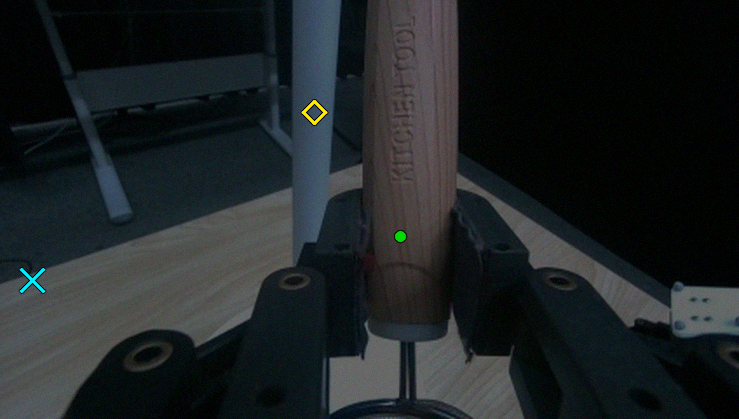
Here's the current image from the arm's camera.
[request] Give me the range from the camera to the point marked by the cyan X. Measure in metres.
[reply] 0.385 metres
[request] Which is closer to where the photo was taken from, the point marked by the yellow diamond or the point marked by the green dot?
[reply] the point marked by the green dot
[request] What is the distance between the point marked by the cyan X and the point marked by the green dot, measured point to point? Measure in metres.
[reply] 0.461 metres
